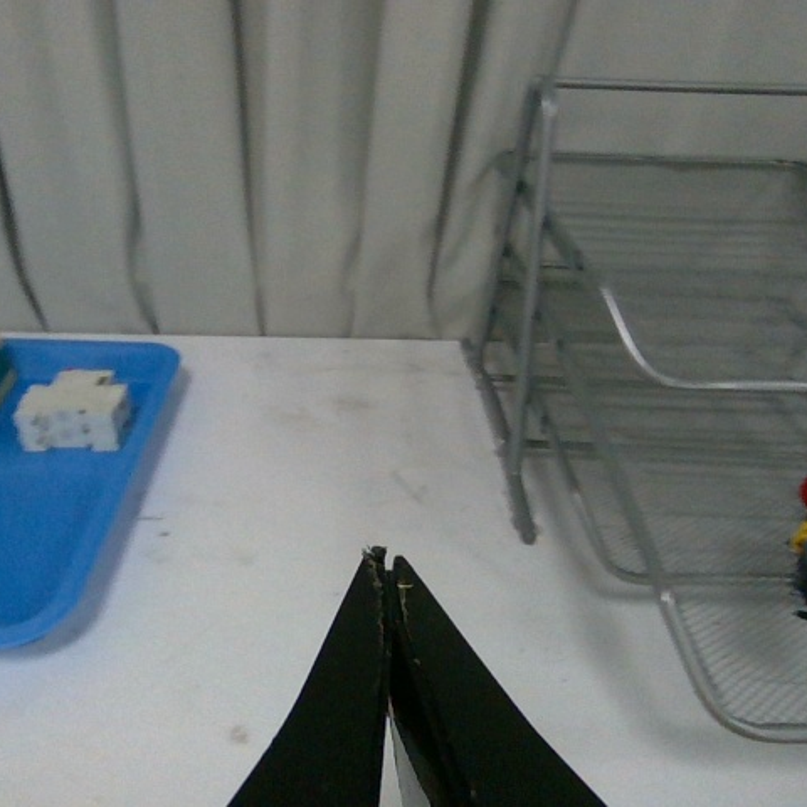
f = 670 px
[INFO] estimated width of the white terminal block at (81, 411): 8.2 cm.
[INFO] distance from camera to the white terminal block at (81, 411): 49.8 cm.
